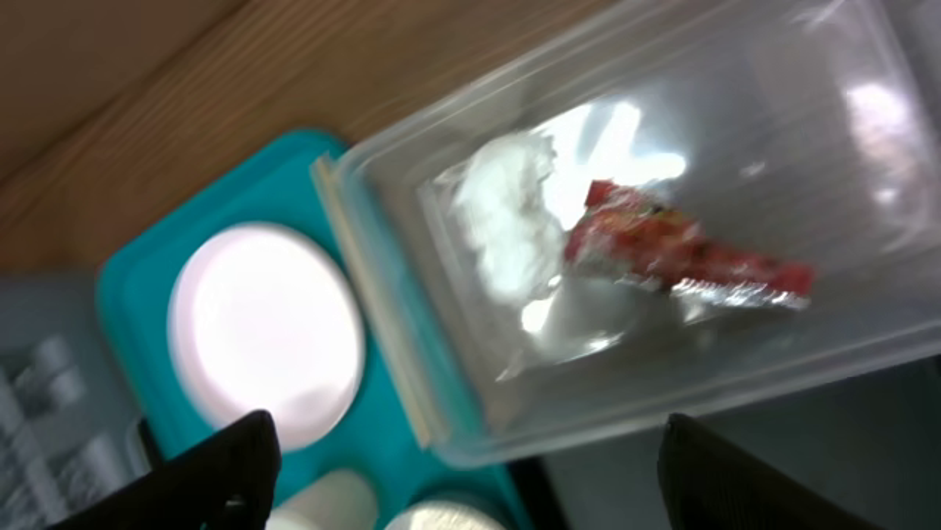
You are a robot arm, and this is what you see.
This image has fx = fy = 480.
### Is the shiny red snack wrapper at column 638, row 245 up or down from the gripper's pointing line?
down

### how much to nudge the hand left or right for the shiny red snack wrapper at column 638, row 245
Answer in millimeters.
right: 103 mm

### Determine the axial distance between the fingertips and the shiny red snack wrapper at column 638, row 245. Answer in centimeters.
19.5 cm

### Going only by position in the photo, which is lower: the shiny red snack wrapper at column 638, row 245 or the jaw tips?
the jaw tips

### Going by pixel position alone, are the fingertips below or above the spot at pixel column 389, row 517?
above

